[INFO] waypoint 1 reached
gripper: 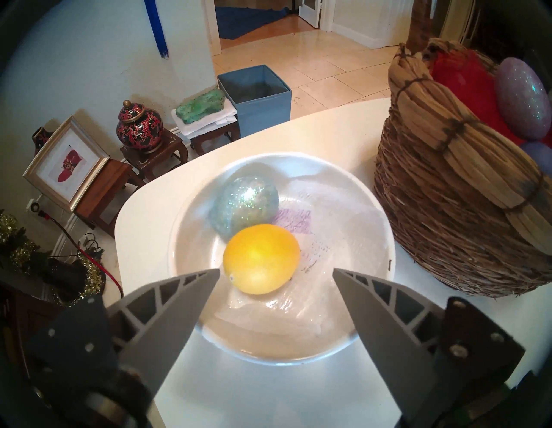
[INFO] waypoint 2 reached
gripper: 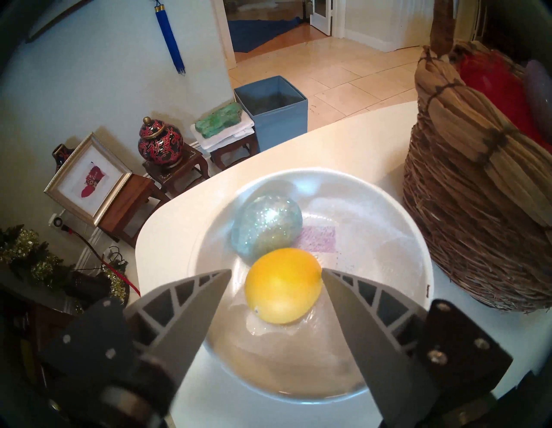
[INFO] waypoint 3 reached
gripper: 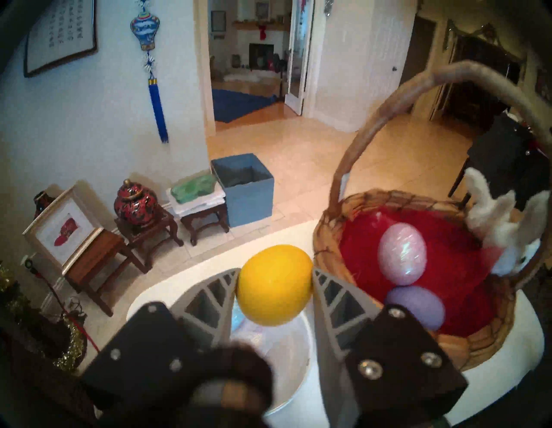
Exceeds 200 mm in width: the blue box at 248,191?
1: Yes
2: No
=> 1: Yes
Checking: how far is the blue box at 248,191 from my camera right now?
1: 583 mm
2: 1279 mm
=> 2: 1279 mm
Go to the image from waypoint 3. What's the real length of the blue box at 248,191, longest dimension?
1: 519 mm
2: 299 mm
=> 1: 519 mm
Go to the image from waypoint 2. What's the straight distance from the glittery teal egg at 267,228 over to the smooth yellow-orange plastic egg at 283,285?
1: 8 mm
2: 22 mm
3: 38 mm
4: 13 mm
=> 3: 38 mm
